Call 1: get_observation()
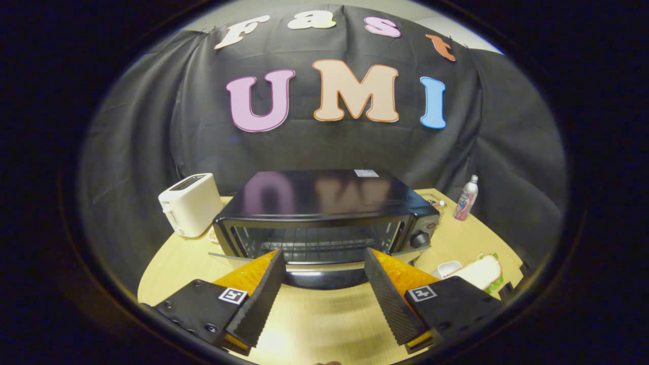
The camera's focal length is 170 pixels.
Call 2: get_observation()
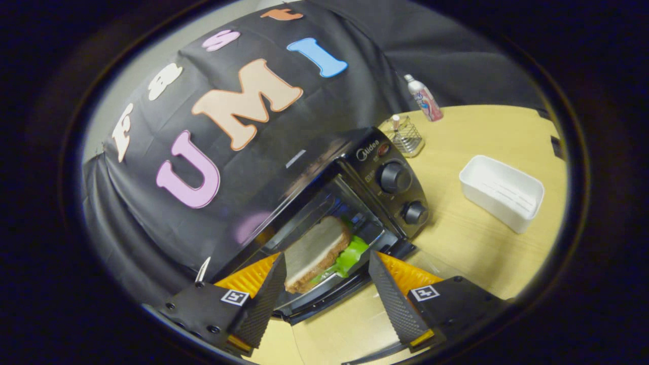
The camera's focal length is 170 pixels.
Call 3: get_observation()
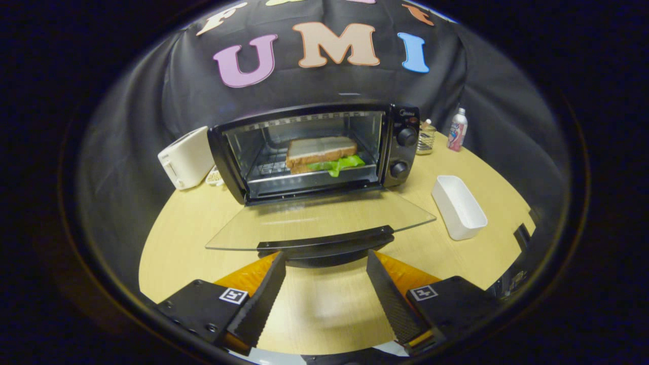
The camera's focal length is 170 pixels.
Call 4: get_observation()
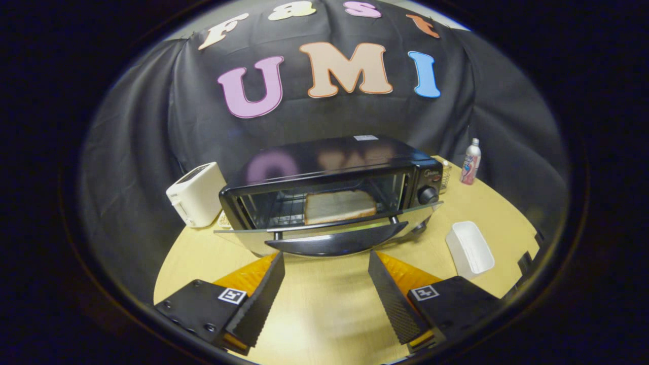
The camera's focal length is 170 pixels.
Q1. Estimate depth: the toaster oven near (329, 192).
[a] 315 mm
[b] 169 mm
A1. [a] 315 mm

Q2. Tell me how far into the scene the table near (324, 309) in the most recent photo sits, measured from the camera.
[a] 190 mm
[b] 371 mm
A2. [a] 190 mm

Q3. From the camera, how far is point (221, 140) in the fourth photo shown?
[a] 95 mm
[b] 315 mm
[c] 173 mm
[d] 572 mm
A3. [d] 572 mm

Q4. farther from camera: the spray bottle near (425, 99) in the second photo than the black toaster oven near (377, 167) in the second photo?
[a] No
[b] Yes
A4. [b] Yes

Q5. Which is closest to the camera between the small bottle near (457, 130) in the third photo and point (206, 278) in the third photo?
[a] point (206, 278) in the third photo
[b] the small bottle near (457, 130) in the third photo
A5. [a] point (206, 278) in the third photo

